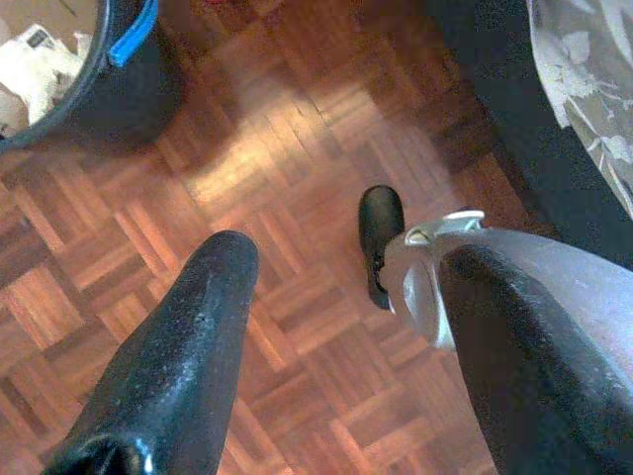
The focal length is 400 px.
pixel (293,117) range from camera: 63.1 cm
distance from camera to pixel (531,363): 6.3 cm
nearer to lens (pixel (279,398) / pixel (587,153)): pixel (587,153)
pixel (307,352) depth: 67.0 cm
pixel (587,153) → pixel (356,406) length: 50.2 cm
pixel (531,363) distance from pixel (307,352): 63.3 cm
